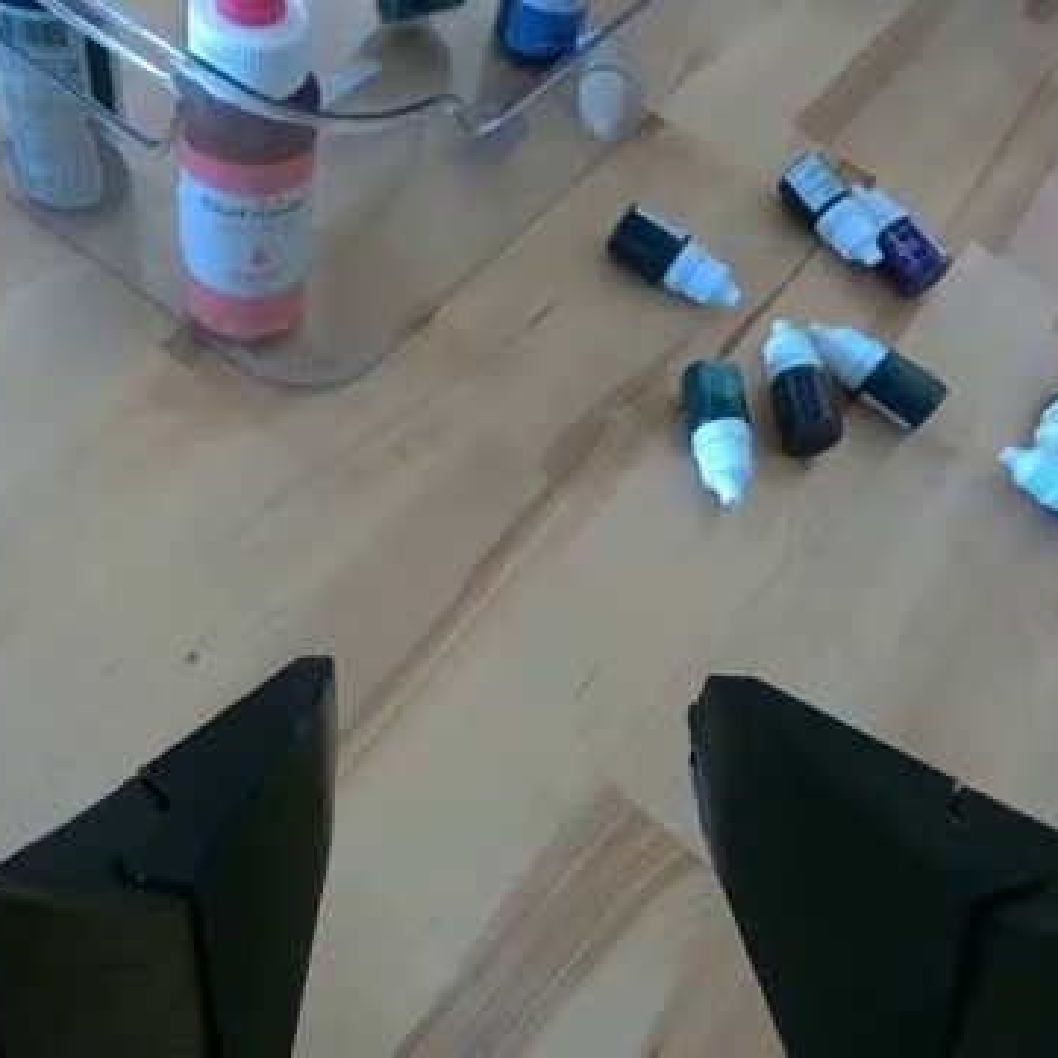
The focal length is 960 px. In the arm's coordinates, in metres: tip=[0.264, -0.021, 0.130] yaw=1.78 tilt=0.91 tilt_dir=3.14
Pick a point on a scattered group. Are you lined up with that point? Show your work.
Scattered group: pixel (871, 351)
Going straight down, the gripper lands at: (337, 901)
Gap right in the picture ≈ 0.163 m
Gap up in the picture ≈ 0.173 m
Picture right, in the arm's axes = (cos(yaw), sin(yaw)) = (cos(1.78), sin(1.78)) = (-0.208, 0.978)
Picture up, in the arm's axes = (-sin(yaw), cos(yaw)) = (-0.978, -0.208)
Move = gap right × picture right + gap up × picture up = 0.163 × (-0.208, 0.978) + 0.173 × (-0.978, -0.208) = (-0.203, 0.123) m
New position = tip + move = (0.264, -0.021) + (-0.203, 0.123) = (0.061, 0.102) m
Length of the move = √((-0.203)² + 0.123²) = 0.237 m
Lined up (within 0.02 m)? 0.237 ≥ 0.02, so no
